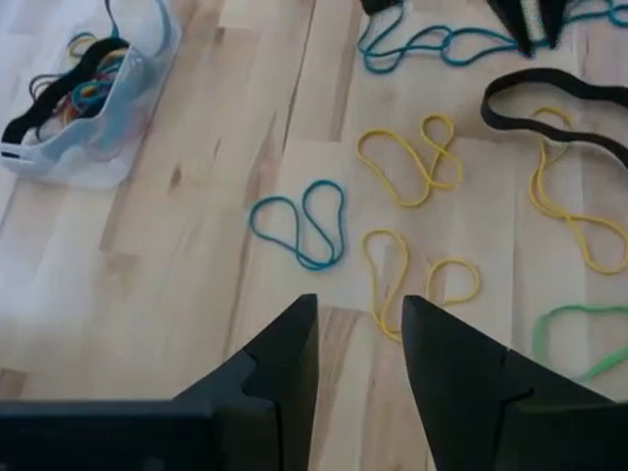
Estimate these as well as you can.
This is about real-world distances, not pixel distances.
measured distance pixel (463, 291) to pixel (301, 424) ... 0.229 meters
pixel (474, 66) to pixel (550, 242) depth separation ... 0.055 meters
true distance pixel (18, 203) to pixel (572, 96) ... 0.452 meters
